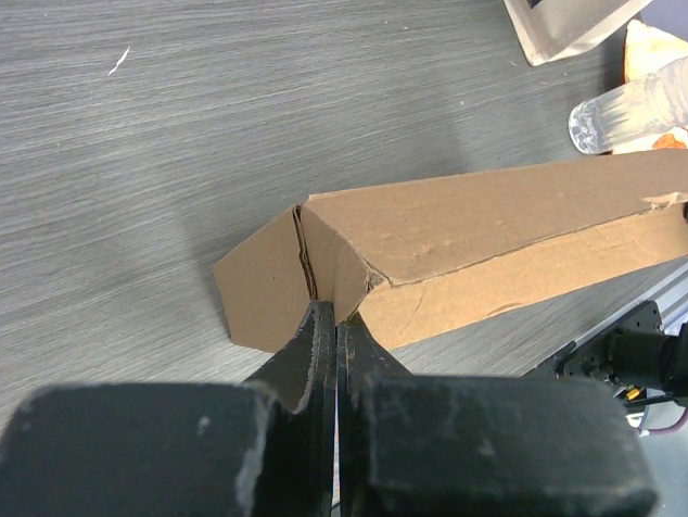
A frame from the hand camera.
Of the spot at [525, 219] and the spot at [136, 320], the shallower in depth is the spot at [525, 219].
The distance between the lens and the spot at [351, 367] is 0.088 meters.
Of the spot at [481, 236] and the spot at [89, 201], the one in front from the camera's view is the spot at [481, 236].
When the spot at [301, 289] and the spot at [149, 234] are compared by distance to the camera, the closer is the spot at [301, 289].
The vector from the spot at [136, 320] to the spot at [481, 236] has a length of 0.238 meters.
